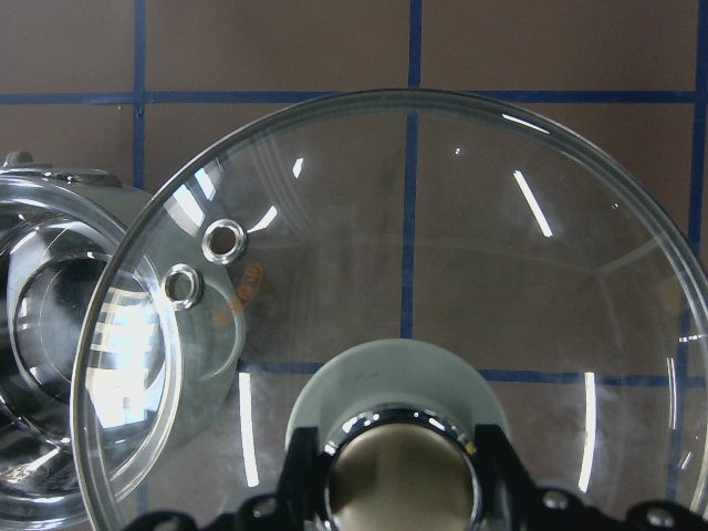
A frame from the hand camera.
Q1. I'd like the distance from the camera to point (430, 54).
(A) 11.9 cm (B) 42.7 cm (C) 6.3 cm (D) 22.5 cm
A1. (B) 42.7 cm

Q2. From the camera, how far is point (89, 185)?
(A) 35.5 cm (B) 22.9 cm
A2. (A) 35.5 cm

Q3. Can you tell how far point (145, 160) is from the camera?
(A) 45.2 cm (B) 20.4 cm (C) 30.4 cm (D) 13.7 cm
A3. (A) 45.2 cm

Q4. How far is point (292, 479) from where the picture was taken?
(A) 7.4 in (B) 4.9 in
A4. (B) 4.9 in

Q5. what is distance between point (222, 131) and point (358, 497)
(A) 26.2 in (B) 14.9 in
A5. (B) 14.9 in

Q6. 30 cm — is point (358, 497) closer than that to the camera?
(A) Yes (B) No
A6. (A) Yes

